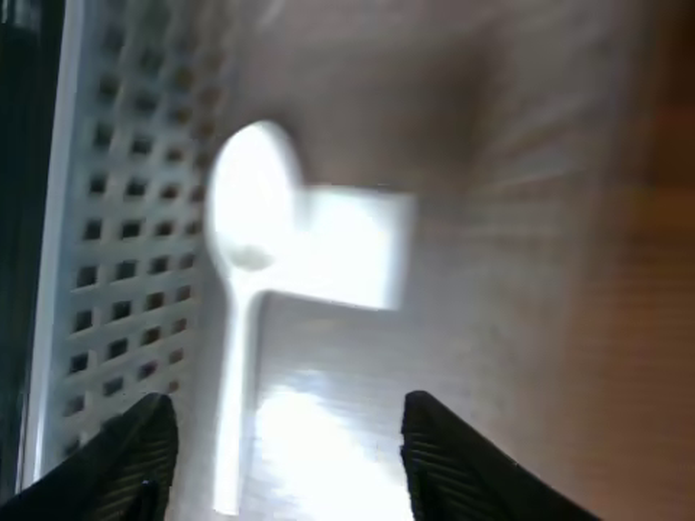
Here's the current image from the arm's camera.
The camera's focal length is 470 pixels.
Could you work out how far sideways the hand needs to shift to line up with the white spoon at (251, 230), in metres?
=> 0.013 m left
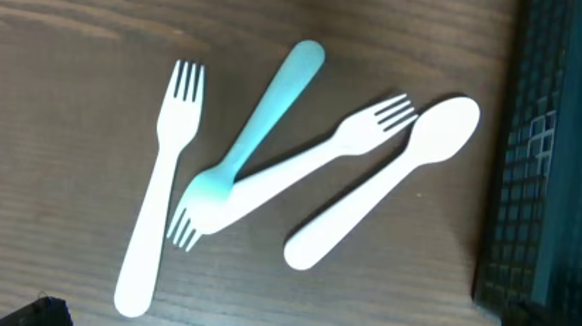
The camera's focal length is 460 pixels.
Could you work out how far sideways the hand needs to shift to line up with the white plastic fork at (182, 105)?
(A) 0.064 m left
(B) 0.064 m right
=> A
